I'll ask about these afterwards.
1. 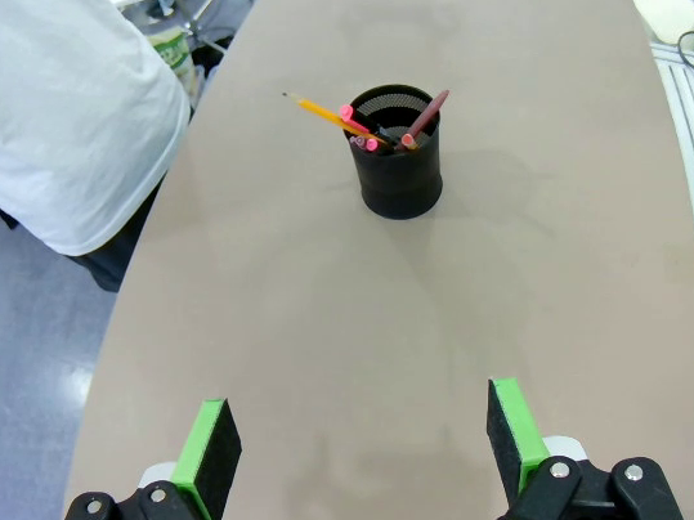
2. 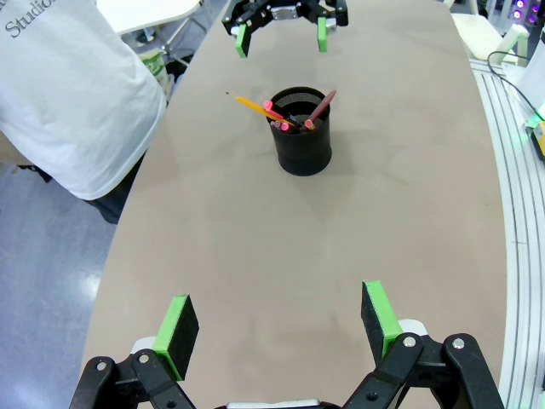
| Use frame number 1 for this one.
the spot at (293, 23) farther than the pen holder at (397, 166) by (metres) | 0.252 |
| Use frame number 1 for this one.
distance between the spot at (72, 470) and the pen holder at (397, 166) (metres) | 0.446 |
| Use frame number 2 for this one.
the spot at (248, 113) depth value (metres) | 0.522 |
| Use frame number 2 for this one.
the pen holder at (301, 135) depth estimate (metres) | 0.364 |
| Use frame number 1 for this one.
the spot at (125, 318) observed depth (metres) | 0.465 |
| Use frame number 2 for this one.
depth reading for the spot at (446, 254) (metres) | 0.367 |
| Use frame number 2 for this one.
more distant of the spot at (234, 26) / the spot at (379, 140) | spot at (379, 140) |
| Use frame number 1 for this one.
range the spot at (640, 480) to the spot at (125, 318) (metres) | 0.491 |
